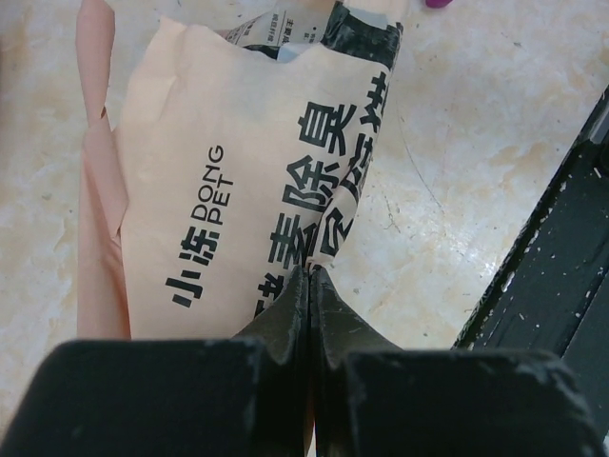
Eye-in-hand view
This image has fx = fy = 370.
How far back from the lens is the surface at (154, 419)?
A. 3.0 cm
B. 4.3 cm
=> A
I need to know which is nearer the camera, the surface at (346, 261) or the surface at (300, 342).
A. the surface at (300, 342)
B. the surface at (346, 261)
=> A
Looking at this photo, what's the depth of the surface at (83, 29)?
A. 7.9 cm
B. 15.2 cm
=> B
Checking: how far is the surface at (118, 60) from the surface at (154, 419)?
A. 8.2 cm
B. 36.8 cm
C. 22.3 cm
D. 13.5 cm
=> B
Tell me how far into the scene the surface at (118, 60) sits, measured from the camera.
A. 32.2 cm
B. 18.9 cm
=> A
What's the distance from my viewpoint to the surface at (447, 344)?
A. 59.1 cm
B. 28.8 cm
=> B
So how far away from us is the surface at (394, 262) in this picture?
A. 8.5 cm
B. 15.9 cm
C. 29.7 cm
=> C
If I drew a straight line from the surface at (83, 29) to the surface at (346, 261), how long would it be?
A. 21.9 cm
B. 13.2 cm
=> A
